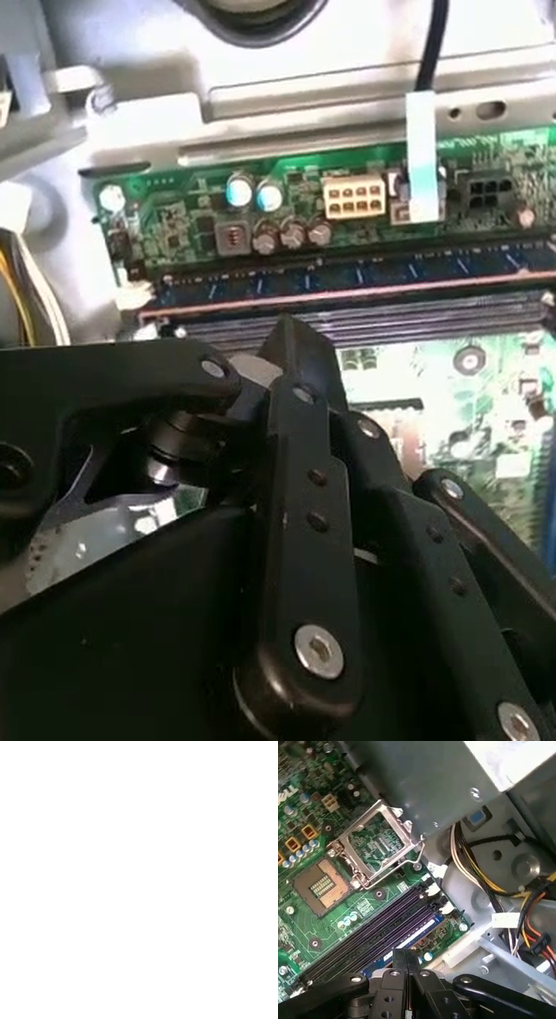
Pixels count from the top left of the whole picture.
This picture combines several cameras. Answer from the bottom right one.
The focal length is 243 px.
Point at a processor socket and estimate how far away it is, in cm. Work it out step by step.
Position in the image: (323, 885)
Edge pixels: (307, 869), (336, 904)
Span in pixels = sqrt((336 - 307)^2 + (904 - 869)^2) = 45 px
Actual span ≈ 4.1 cm
Distance = focal length * actual span / span in pixels = 243 * 4.1 / 45 = 22.1 cm
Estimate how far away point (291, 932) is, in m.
0.223
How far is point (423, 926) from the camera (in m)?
0.210
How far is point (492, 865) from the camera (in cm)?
23.8
